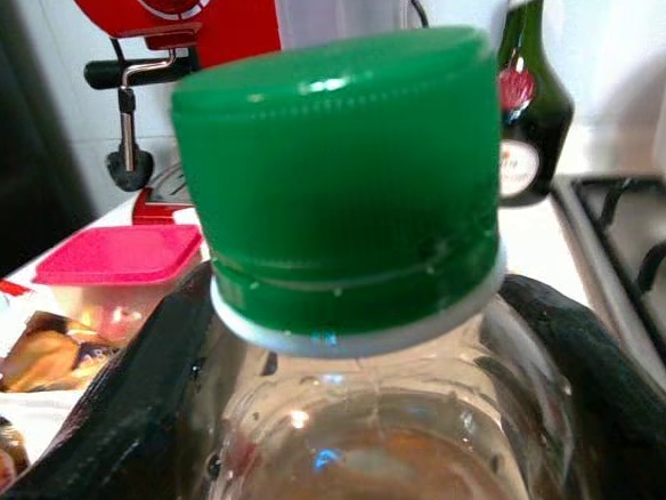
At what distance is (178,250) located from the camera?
293mm

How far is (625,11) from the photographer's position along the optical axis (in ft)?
1.355

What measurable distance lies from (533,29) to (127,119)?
1.165 ft

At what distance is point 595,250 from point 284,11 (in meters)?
0.277

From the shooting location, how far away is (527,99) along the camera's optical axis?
1.247ft

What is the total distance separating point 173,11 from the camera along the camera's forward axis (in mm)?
310

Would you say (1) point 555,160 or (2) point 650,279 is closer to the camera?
(2) point 650,279

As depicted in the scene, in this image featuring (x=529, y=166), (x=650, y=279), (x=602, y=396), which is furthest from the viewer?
(x=529, y=166)

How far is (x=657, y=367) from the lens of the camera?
0.239 m

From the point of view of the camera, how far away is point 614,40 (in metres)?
0.424

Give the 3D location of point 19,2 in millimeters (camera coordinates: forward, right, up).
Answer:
(577, -398, 314)

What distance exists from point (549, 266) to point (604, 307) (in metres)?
0.063

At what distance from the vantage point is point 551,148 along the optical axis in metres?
0.391

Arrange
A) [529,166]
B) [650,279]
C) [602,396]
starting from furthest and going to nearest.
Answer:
[529,166] → [650,279] → [602,396]

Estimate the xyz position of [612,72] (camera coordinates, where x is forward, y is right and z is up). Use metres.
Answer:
(0.434, 0.264, 0.167)

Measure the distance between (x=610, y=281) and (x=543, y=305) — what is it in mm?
277

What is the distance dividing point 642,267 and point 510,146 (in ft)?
0.456

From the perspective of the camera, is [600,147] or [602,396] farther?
[600,147]

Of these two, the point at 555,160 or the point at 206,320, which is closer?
the point at 206,320

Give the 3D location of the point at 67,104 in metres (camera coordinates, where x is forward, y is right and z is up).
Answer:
(0.625, -0.365, 0.200)

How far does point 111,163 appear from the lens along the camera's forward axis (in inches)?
17.48

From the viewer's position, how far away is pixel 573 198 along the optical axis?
0.407 meters

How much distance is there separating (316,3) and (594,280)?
0.856ft
